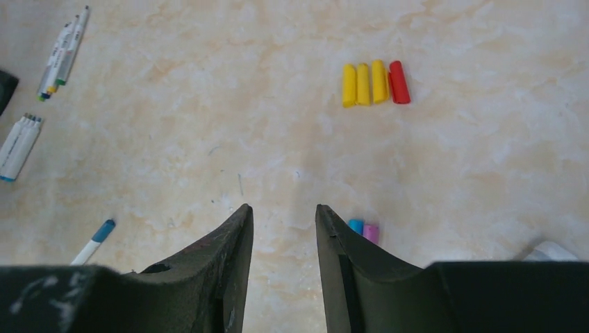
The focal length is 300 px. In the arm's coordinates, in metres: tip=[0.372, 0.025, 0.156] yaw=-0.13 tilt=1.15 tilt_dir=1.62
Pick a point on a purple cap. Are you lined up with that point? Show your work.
Purple cap: at (371, 229)
Where the gripper would land if lowered vertically: (343, 225)
Error right in the picture: about 0.027 m
Error up in the picture: about -0.005 m
Picture right, in the arm's axes = (cos(yaw), sin(yaw)) = (cos(-0.13), sin(-0.13)) = (0.992, -0.130)
Picture up, in the arm's axes = (-sin(yaw), cos(yaw)) = (0.130, 0.992)
Move = error right * picture right + error up * picture up = 0.027 * (0.992, -0.130) + (-0.005) * (0.130, 0.992) = (0.026, -0.008) m
Goal = tip + move = (0.372, 0.025) + (0.026, -0.008) = (0.398, 0.017) m
Length of the move = sqrt(0.026^2 + (-0.008)^2) = 0.027 m
Lined up (within 0.02 m)? 0.027 >= 0.02, so no
